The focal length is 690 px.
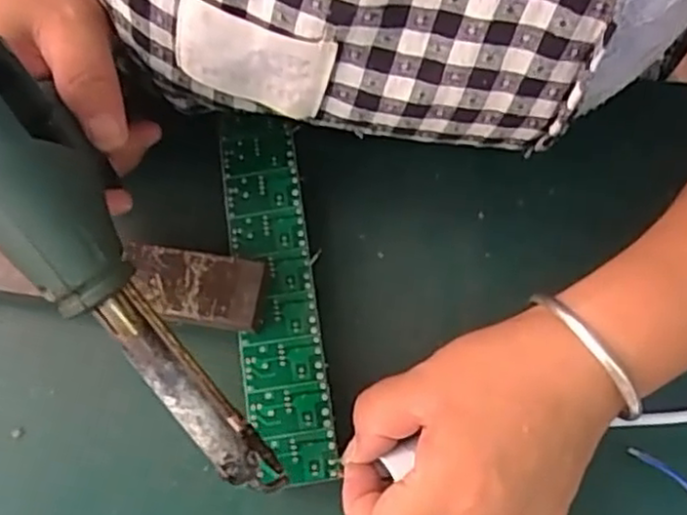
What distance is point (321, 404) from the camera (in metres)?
0.294

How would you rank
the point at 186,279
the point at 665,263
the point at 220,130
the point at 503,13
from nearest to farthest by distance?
the point at 503,13 < the point at 665,263 < the point at 186,279 < the point at 220,130

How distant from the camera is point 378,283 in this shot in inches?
12.94

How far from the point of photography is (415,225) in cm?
33.6

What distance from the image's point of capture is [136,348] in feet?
0.768

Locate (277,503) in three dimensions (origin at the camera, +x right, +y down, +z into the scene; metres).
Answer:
(-0.028, 0.107, 0.298)

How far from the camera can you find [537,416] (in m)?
0.240

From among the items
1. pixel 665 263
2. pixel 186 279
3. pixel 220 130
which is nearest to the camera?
pixel 665 263

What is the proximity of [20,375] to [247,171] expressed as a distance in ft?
0.455

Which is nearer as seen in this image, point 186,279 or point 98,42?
point 98,42

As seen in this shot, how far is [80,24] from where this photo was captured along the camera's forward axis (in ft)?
0.862

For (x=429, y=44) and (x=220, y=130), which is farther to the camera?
(x=220, y=130)

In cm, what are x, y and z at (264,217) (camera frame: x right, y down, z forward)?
(-3.7, -1.8, 32.2)

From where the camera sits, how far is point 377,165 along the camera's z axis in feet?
1.121

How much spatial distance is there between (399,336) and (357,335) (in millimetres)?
20

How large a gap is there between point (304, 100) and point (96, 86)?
0.078 meters

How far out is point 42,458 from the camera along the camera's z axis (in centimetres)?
30.3

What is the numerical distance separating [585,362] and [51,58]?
226 mm

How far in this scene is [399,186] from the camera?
1.116 ft

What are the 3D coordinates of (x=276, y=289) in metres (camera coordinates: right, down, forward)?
(-0.030, 0.014, 0.312)

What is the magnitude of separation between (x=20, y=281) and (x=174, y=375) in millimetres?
116

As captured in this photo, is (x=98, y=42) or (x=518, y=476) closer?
(x=518, y=476)

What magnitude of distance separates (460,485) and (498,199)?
0.506 ft
